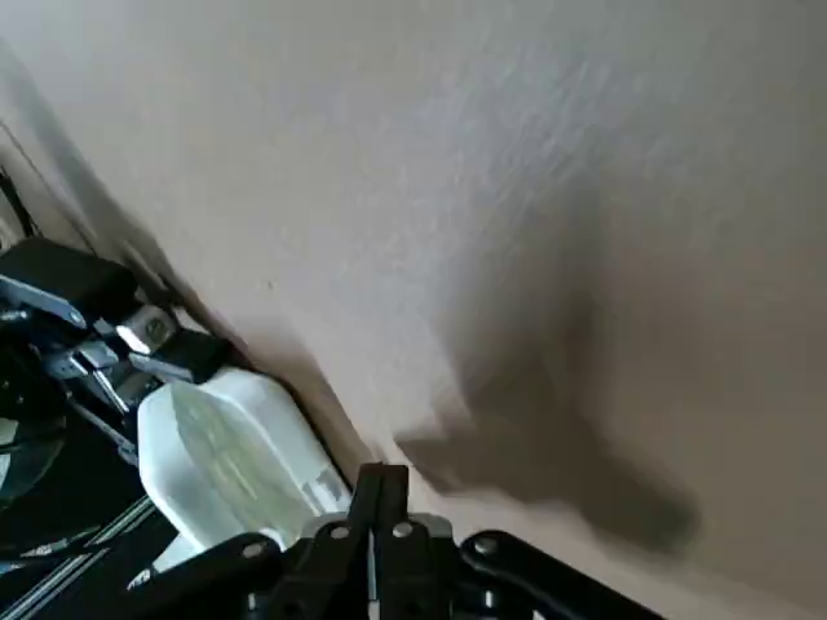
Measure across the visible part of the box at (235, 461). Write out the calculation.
Real size ≈ 6.7 cm
Endpoints: (141, 478), (321, 446)
Apparent size = √((321 − 141)² + (478 − 446)²) = 183 px
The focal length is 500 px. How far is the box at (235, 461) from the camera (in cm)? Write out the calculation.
Depth = focal length × real size / apparent size = 500 × 6.7 / 183 = 18.3 cm
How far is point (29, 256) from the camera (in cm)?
19.9
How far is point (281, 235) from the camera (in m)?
0.126
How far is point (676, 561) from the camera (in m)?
0.101
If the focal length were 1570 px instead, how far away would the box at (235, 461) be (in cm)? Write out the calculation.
Depth = focal length × real size / apparent size = 1570 × 6.7 / 183 = 57.5 cm
